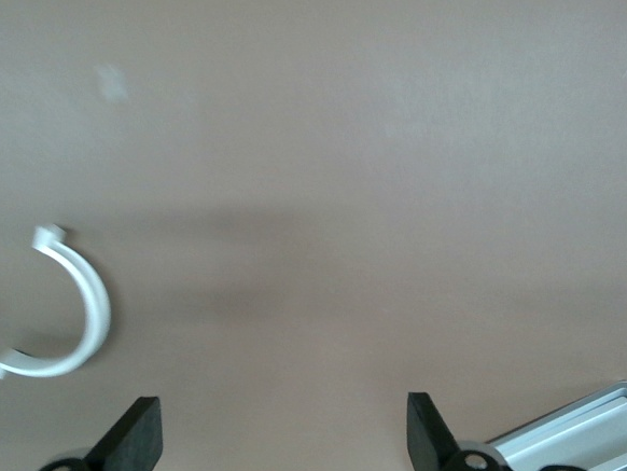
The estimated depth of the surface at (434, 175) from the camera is 43.6 centimeters.
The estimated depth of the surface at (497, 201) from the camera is 43.8 centimeters.
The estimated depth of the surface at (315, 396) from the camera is 48.7 centimeters.
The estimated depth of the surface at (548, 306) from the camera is 45.5 centimeters.
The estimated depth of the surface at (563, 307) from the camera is 45.4 centimeters.
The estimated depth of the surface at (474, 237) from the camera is 44.6 centimeters.
